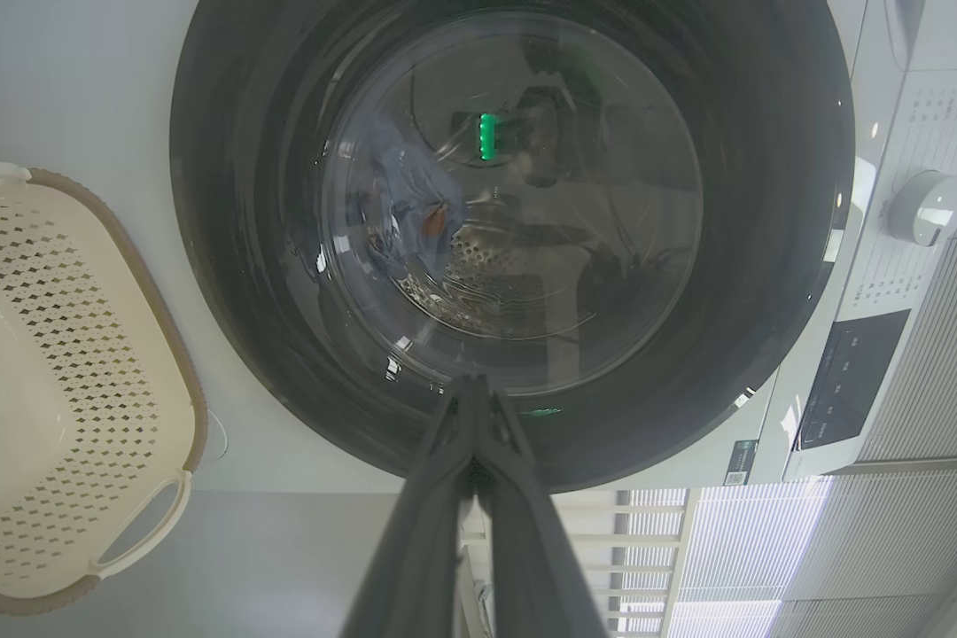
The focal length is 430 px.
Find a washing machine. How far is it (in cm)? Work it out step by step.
Pixel: (582, 200)
Edges: (184, 245), (942, 245)
Size in the image = 942 - 184 = 758 px
Physical size ≈ 58.7 cm
Depth = focal length * physical size / size in the image = 430 * 58.7 / 758 = 33.3 cm
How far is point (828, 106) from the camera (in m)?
0.264
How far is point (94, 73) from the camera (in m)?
0.308
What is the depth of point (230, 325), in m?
0.367
